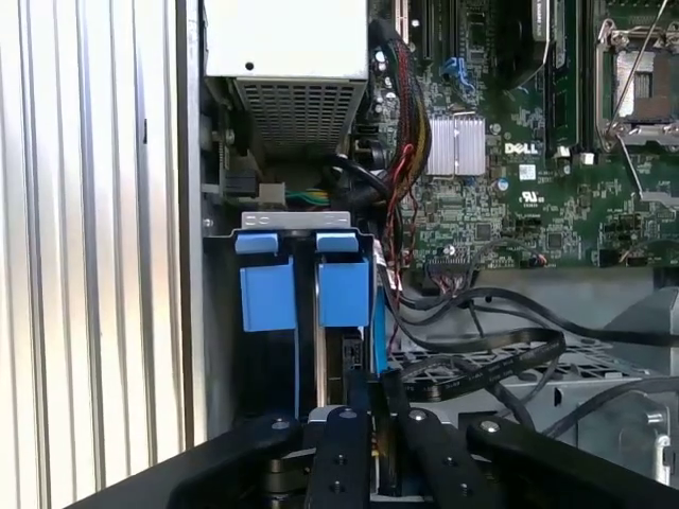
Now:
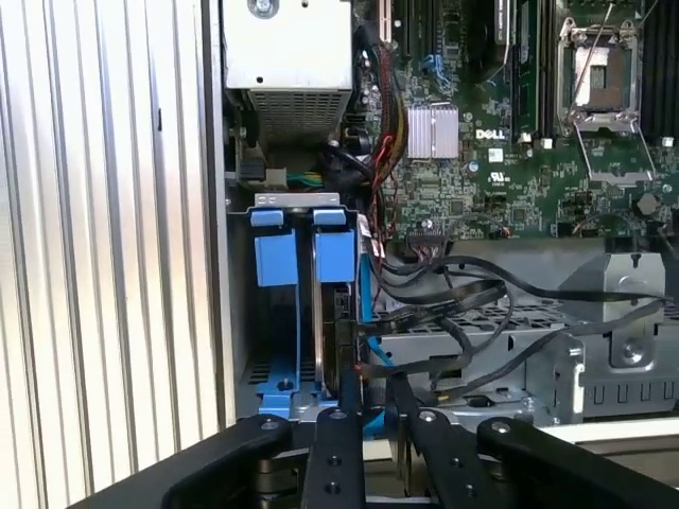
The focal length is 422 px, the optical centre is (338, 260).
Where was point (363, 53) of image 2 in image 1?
[377, 54]
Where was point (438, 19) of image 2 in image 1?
[461, 20]
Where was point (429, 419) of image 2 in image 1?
on the gripper
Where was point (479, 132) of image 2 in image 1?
[508, 145]
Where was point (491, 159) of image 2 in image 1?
[523, 177]
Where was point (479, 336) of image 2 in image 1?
[518, 388]
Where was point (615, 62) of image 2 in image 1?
[662, 68]
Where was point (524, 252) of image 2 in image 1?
[561, 284]
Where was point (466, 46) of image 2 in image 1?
[493, 49]
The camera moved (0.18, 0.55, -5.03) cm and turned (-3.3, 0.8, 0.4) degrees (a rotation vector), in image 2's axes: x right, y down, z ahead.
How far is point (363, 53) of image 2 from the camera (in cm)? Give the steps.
Same point in image 1: (377, 54)
Lens distortion: small
Corrected for the turn = (377, 54) rotated by (3.3, -0.8, -0.4) degrees = (371, 23)
Shift in y = 23 - 53 = -30 px
Pixels from centre = 23 - 260 = -237 px
Depth = (focal length * move down - pixels from centre * move ahead) / shift = (422 * 0.55 - (-237) * (-5.03)) / (-30) = (232.1 - 1192.11) / (-30) = -960.01 / (-30) = 32.0 cm
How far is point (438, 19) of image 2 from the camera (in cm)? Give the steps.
Same point in image 1: (461, 20)
Lens distortion: small
Corrected for the turn = (461, 20) rotated by (3.3, -0.8, -0.4) degrees = (457, -13)
Shift in y = -13 - 19 = -32 px
Pixels from centre = -13 - 260 = -273 px
Depth = (focal length * move down - pixels from centre * move ahead) / shift = (422 * 0.55 - (-273) * (-5.03)) / (-32) = (232.1 - 1373.19) / (-32) = -1141.09 / (-32) = 35.7 cm
